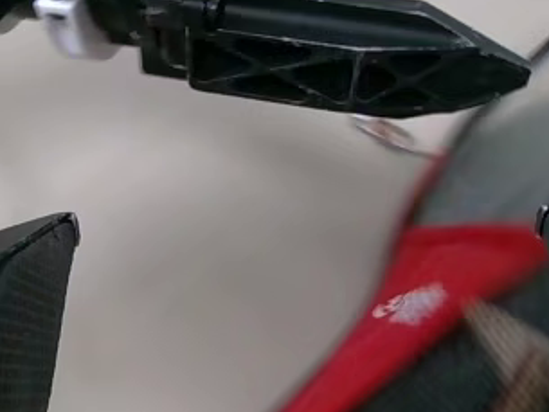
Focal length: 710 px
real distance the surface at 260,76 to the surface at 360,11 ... 30 mm.
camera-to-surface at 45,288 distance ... 92 mm.
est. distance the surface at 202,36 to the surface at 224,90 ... 20 mm.
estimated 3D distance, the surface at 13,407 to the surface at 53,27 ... 135 mm.
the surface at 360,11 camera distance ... 156 mm.
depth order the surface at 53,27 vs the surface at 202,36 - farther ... The surface at 53,27.
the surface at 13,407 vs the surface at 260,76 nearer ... The surface at 13,407.
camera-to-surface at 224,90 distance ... 179 mm.
